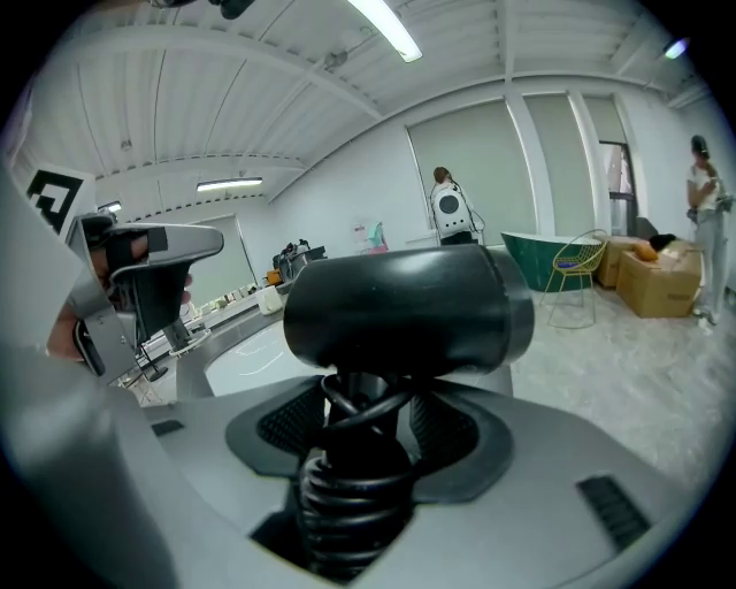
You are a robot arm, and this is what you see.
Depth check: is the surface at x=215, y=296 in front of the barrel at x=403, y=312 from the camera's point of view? No.
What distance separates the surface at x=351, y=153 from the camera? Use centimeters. 252.2 centimeters.
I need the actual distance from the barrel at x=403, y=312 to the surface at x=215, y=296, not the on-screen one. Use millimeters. 4880 millimeters.
